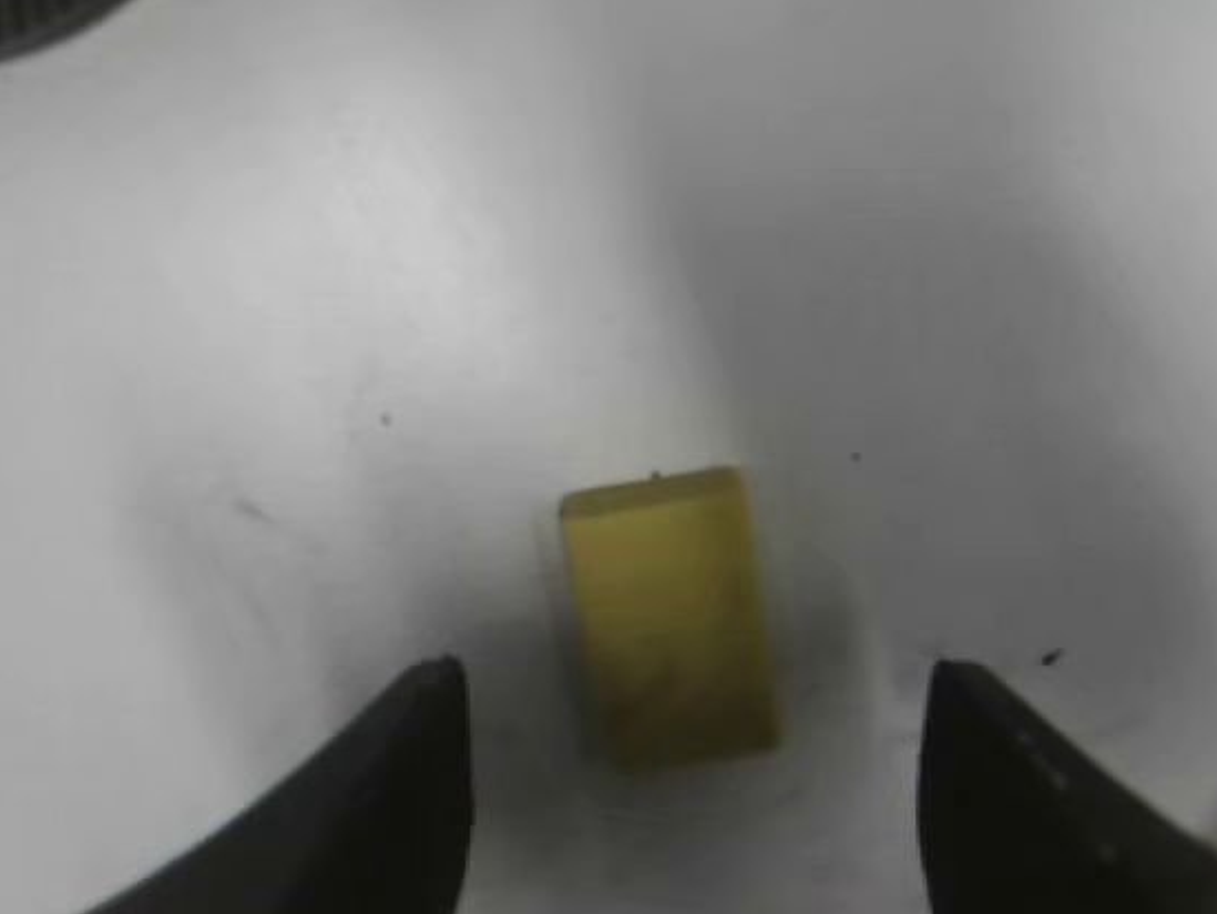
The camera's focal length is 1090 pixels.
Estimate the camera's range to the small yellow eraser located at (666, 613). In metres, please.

Somewhere near 0.13 m.

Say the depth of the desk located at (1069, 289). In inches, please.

It's about 5 in away.

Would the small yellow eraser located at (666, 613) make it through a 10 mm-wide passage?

No.

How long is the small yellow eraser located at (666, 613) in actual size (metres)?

0.04 m or so.

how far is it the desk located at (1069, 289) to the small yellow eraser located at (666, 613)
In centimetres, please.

The distance is about 7 cm.

